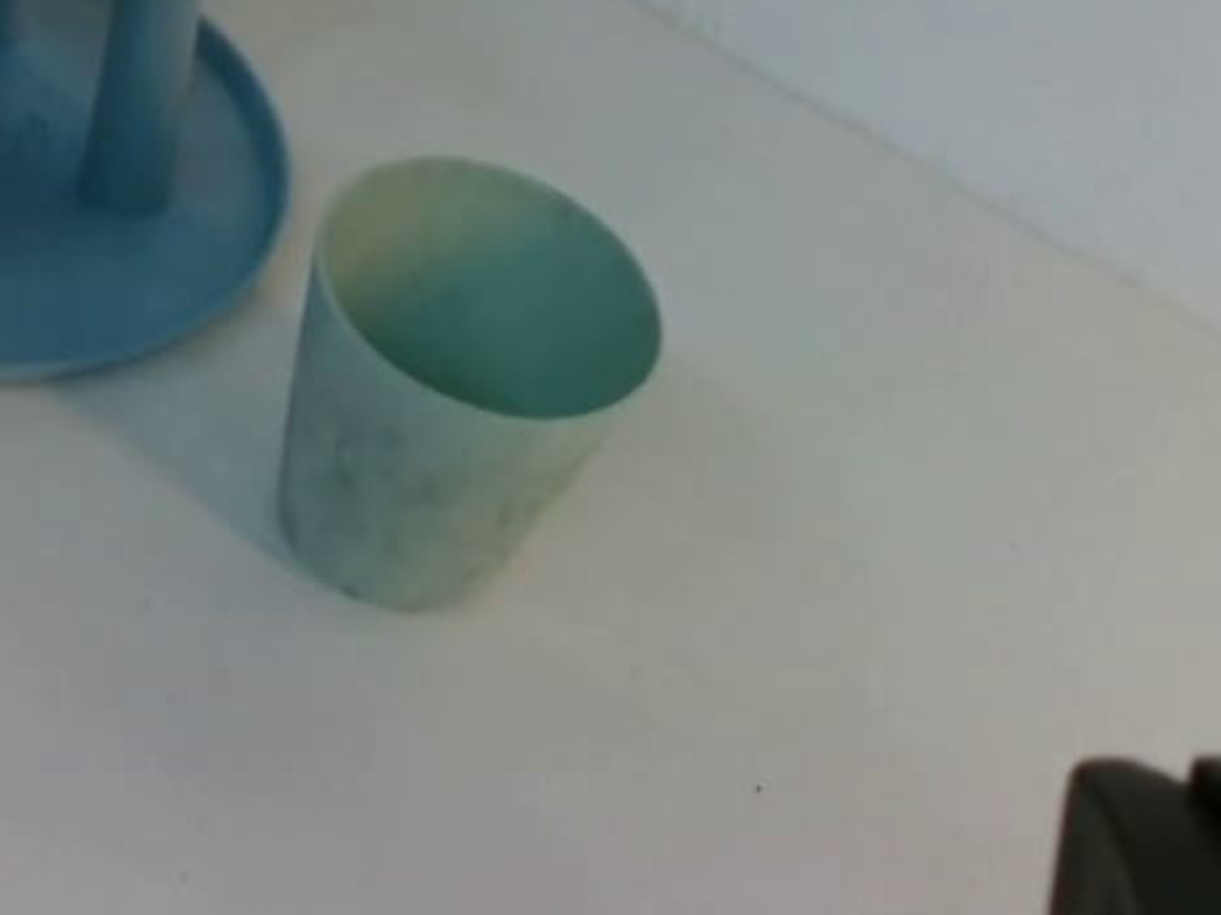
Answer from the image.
### narrower than 11 cm, the light sky-blue cup?
Yep.

### The light sky-blue cup length? Reply in plain English.
That's around 10.6 cm.

### What distance is the light sky-blue cup from the camera at? Reply in plain English.
Maybe 39.1 cm.

